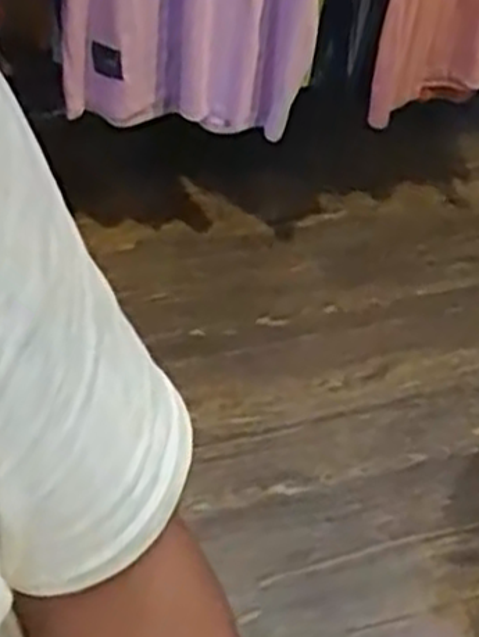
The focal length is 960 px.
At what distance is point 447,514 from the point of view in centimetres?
164.5

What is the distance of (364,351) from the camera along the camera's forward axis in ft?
5.933

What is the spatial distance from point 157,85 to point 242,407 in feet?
1.927

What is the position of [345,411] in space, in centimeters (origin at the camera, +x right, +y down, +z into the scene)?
(19.0, 16.6, 175.4)

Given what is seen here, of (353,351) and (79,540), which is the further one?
(353,351)

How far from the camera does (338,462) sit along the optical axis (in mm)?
1695

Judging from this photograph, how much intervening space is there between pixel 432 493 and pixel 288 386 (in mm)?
313

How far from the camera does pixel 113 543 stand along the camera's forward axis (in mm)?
415

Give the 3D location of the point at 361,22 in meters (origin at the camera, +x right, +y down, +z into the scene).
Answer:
(0.220, -0.531, 1.694)

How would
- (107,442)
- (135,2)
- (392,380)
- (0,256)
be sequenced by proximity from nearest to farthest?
1. (0,256)
2. (107,442)
3. (135,2)
4. (392,380)

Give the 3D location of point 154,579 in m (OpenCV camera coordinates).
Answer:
(-0.037, 0.113, 0.428)

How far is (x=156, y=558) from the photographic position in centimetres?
43.1

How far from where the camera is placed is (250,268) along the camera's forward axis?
1906mm

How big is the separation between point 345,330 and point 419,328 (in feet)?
0.480

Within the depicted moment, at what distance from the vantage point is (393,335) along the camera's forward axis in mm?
1835

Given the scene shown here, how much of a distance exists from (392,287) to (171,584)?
1.529 m

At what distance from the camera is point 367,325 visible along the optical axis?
1.852m

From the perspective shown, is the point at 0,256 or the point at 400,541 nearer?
the point at 0,256

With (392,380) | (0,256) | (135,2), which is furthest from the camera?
(392,380)

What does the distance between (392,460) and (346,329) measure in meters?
0.268

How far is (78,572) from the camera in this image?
0.419 metres

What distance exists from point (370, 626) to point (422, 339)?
55.6cm
